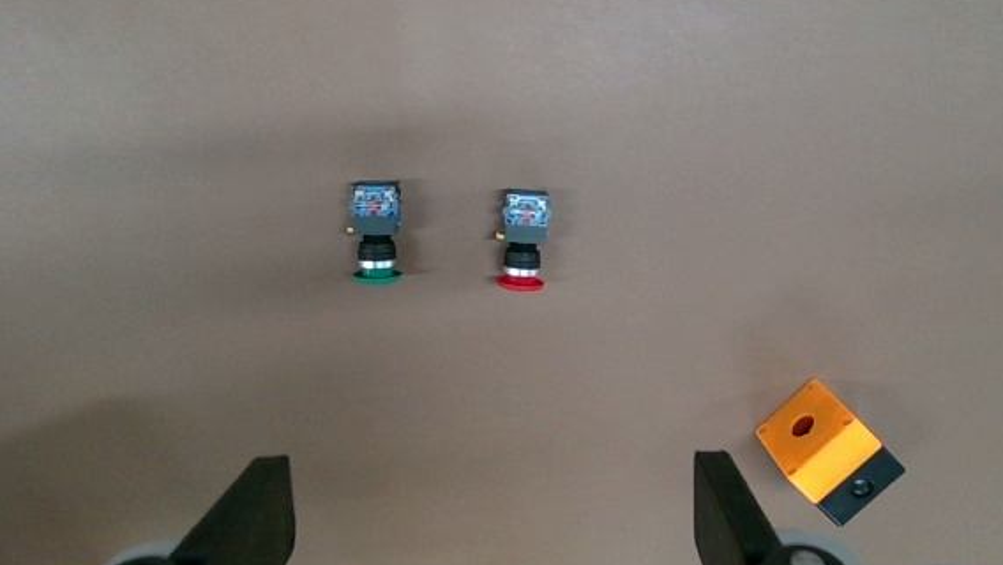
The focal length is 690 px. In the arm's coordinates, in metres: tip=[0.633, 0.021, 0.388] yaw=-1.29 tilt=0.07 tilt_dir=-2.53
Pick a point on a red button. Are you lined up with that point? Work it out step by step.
Red button: pixel (523, 237)
Spot straight below the gripper: (508, 205)
Error right in the picture ≈ 0.011 m
Error up in the picture ≈ -0.025 m
Picture right, in the arm's axes = (cos(yaw), sin(yaw)) = (cos(-1.29), sin(-1.29)) = (0.277, -0.961)
Picture up, in the arm's axes = (-sin(yaw), cos(yaw)) = (0.961, 0.277)
Move = error right × picture right + error up × picture up = 0.011 × (0.277, -0.961) + (-0.025) × (0.961, 0.277) = (-0.021, -0.017) m
Target = tip + move = (0.633, 0.021) + (-0.021, -0.017) = (0.612, 0.004) m
Length of the move = √((-0.021)² + (-0.017)²) = 0.027 m
Lined up (within 0.02 m)? 0.027 ≥ 0.02, so no
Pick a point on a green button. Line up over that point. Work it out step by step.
Green button: pixel (377, 233)
Spot straight below the gripper: (508, 205)
Error right in the picture ≈ -0.100 m
Error up in the picture ≈ -0.019 m
Picture right, in the arm's axes = (cos(yaw), sin(yaw)) = (cos(-1.29), sin(-1.29)) = (0.277, -0.961)
Picture up, in the arm's axes = (-sin(yaw), cos(yaw)) = (0.961, 0.277)
Move = error right × picture right + error up × picture up = -0.100 × (0.277, -0.961) + (-0.019) × (0.961, 0.277) = (-0.046, 0.091) m
Target = tip + move = (0.633, 0.021) + (-0.046, 0.091) = (0.587, 0.112) m
Length of the move = √((-0.046)² + 0.091²) = 0.102 m
Lined up before moving (within 0.02 m)? 0.102 ≥ 0.02, so no
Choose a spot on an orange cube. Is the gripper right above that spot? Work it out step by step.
Orange cube: pixel (825, 445)
Spot straight below the gripper: (508, 205)
Error right in the picture ≈ 0.243 m
Error up in the picture ≈ -0.186 m
Picture right, in the arm's axes = (cos(yaw), sin(yaw)) = (cos(-1.29), sin(-1.29)) = (0.277, -0.961)
Picture up, in the arm's axes = (-sin(yaw), cos(yaw)) = (0.961, 0.277)
Move = error right × picture right + error up × picture up = 0.243 × (0.277, -0.961) + (-0.186) × (0.961, 0.277) = (-0.111, -0.285) m
Target = tip + move = (0.633, 0.021) + (-0.111, -0.285) = (0.522, -0.264) m
Length of the move = √((-0.111)² + (-0.285)²) = 0.306 m
Lined up (within 0.02 m)? 0.306 ≥ 0.02, so no
